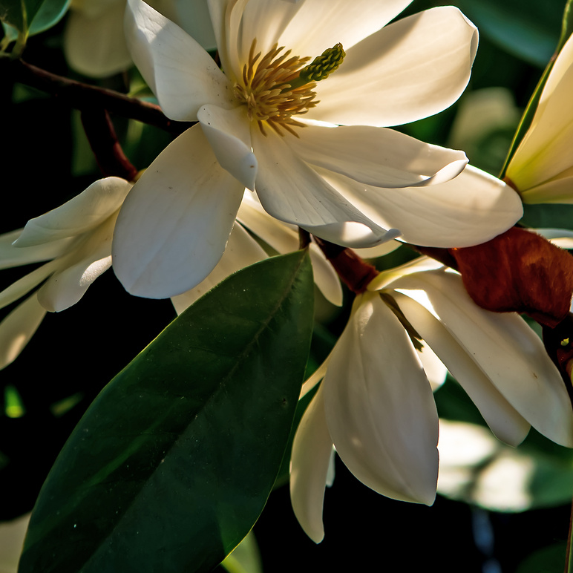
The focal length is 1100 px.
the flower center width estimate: 2.0 centimeters
